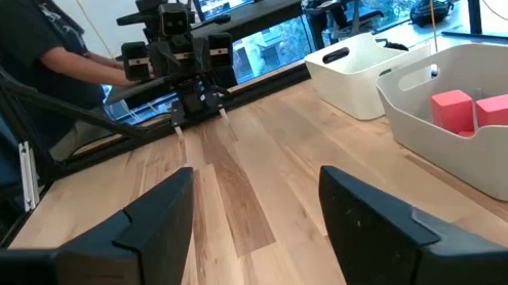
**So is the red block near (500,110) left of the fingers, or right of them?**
Should be right.

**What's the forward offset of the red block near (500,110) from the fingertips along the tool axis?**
7.5in.

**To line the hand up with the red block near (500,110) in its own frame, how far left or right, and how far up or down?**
Shift 9.4in to the right and 1.5in down.

